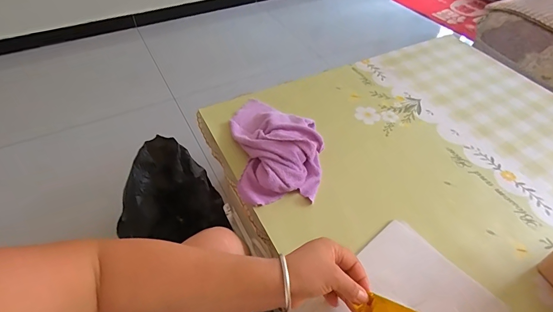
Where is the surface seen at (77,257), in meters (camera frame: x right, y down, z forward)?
(-0.197, 0.100, 0.338)

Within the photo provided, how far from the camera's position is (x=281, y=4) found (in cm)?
240.0

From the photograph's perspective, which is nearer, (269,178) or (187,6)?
(269,178)

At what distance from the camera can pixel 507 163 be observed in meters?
0.652

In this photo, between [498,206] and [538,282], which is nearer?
[538,282]

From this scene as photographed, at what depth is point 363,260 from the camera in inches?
19.99

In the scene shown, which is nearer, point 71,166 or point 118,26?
point 71,166

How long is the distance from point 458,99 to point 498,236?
1.175ft

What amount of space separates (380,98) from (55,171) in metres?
1.287

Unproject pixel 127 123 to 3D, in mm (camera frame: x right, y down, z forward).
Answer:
(-603, -133, 1388)

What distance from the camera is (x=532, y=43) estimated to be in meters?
1.191

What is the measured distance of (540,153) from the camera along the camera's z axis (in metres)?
0.666

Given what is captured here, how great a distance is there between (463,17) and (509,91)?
1.828 m

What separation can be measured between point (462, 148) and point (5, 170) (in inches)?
65.06

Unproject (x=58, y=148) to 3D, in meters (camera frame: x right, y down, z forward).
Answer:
(-0.865, -0.030, 1.358)

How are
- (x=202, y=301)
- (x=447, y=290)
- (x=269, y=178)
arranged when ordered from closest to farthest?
(x=202, y=301), (x=447, y=290), (x=269, y=178)

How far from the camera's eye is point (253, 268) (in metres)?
0.384

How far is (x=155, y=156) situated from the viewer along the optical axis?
1069 millimetres

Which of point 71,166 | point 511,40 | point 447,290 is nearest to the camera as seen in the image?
point 447,290

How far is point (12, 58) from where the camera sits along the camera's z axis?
5.459 ft

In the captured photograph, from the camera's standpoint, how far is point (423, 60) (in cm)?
90.4

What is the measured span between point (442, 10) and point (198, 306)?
97.38 inches

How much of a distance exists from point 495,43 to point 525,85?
21.82 inches
